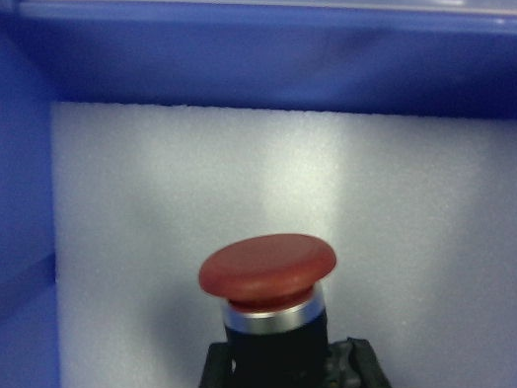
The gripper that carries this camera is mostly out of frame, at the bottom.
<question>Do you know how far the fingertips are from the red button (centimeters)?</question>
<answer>4.5 centimeters.</answer>
